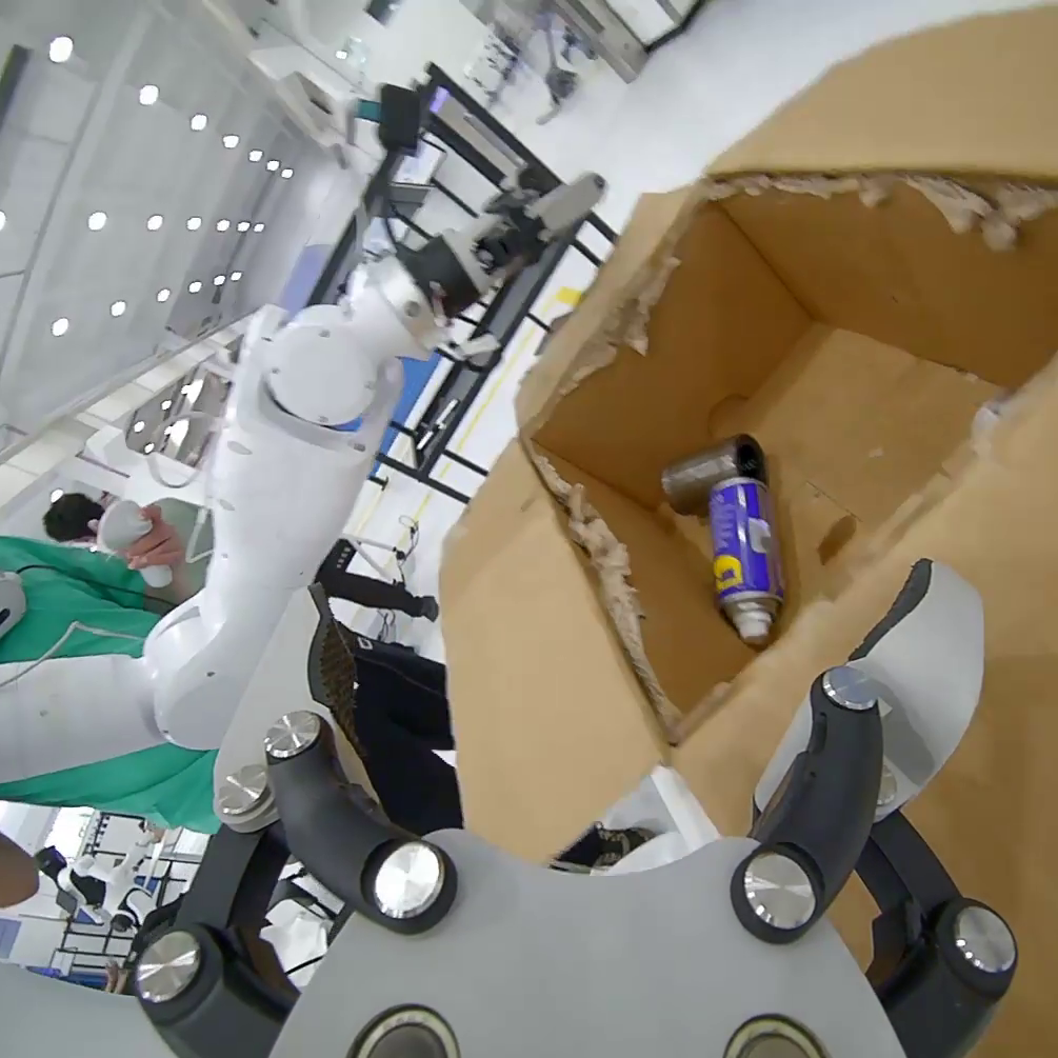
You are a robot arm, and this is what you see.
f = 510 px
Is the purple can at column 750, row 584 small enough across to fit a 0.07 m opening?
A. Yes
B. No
A.
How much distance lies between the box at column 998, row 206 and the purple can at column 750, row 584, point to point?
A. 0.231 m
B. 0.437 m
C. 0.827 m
A.
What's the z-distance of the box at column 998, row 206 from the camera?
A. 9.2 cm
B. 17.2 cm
B.
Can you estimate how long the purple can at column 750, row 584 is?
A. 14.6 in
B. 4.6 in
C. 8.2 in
B.
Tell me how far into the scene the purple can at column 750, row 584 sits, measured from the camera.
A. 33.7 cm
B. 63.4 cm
A.
